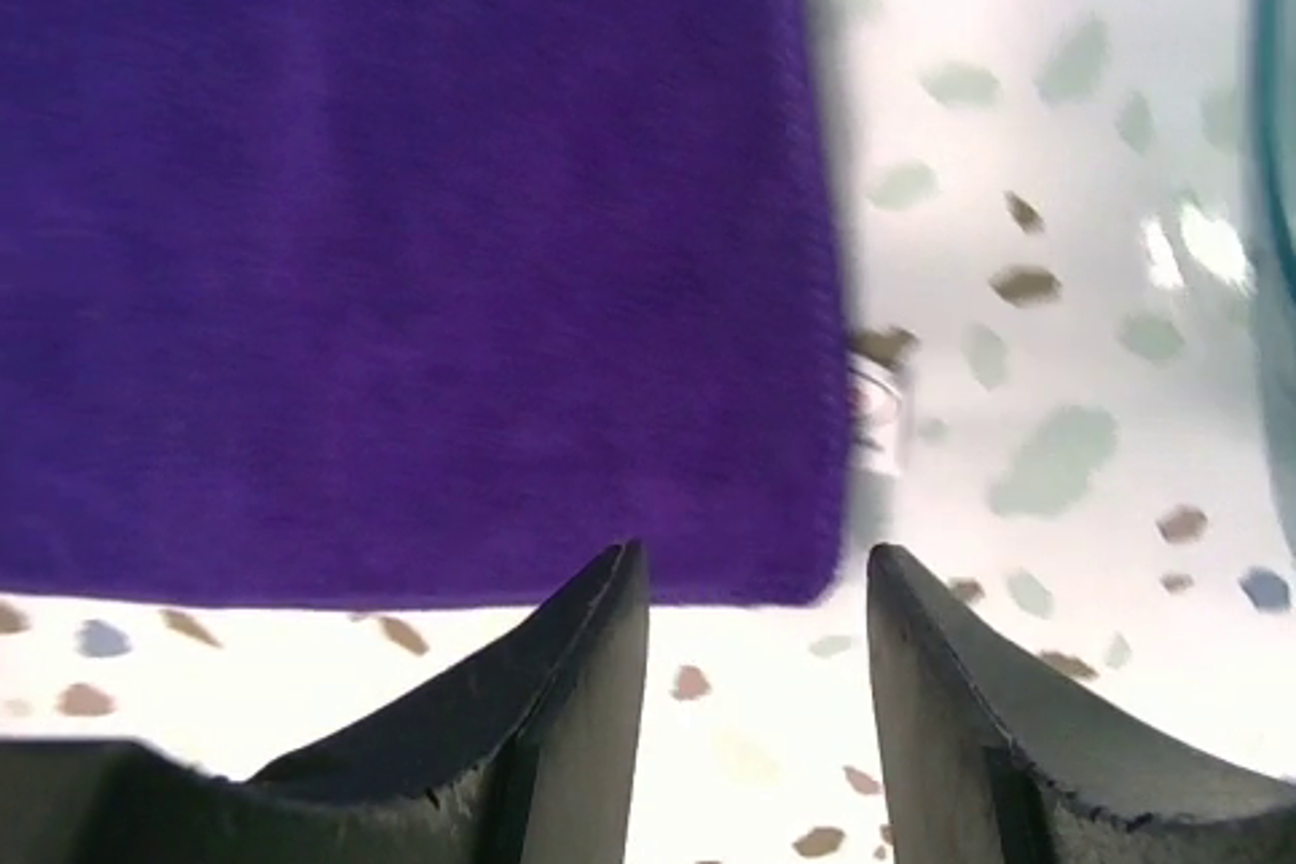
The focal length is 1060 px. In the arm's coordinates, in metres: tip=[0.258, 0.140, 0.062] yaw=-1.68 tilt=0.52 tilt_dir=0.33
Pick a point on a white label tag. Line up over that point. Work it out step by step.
White label tag: at (878, 387)
Where the gripper would land: (823, 431)
Error right in the picture ≈ 0.009 m
Error up in the picture ≈ 0.008 m
Picture right, in the arm's axes = (cos(yaw), sin(yaw)) = (cos(-1.68), sin(-1.68)) = (-0.109, -0.994)
Picture up, in the arm's axes = (-sin(yaw), cos(yaw)) = (0.994, -0.109)
Move = error right × picture right + error up × picture up = 0.009 × (-0.109, -0.994) + 0.008 × (0.994, -0.109) = (0.007, -0.010) m
New position = tip + move = (0.258, 0.140) + (0.007, -0.010) = (0.265, 0.130) m
Distance to move = √(0.007² + (-0.010)²) = 0.012 m
Lined up before moving (within 0.02 m)? 0.012 < 0.02, so yes
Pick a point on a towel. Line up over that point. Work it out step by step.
Towel: at (358, 218)
Where the gripper would land: (823, 431)
Error right in the picture ≈ -0.087 m
Error up in the picture ≈ 0.036 m
Picture right, in the arm's axes = (cos(yaw), sin(yaw)) = (cos(-1.68), sin(-1.68)) = (-0.109, -0.994)
Picture up, in the arm's axes = (-sin(yaw), cos(yaw)) = (0.994, -0.109)
Move = error right × picture right + error up × picture up = -0.087 × (-0.109, -0.994) + 0.036 × (0.994, -0.109) = (0.045, 0.083) m
New position = tip + move = (0.258, 0.140) + (0.045, 0.083) = (0.303, 0.223) m
Distance to move = √(0.045² + 0.083²) = 0.094 m
Lined up before moving (within 0.02 m)? 0.094 ≥ 0.02, so no
